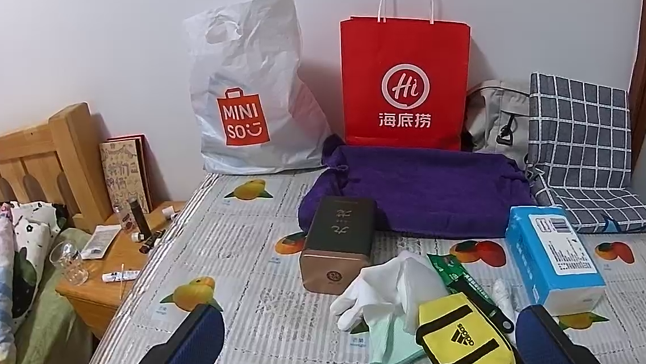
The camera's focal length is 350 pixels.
[request] If the camera had to face away from the yellow pouch near 466,343, which way would it rotate, left or right?
Options: left | right
[reply] left
[request] Suppose the image is mirrored across its horizontal midline. Is the blue tissue pack near 553,259 then right or left of centre?
Options: left | right
[reply] right
[request] Splitting the photo down the middle, which half would be safe to throw away if the yellow pouch near 466,343 is needed, left or right?
Options: left | right
[reply] left
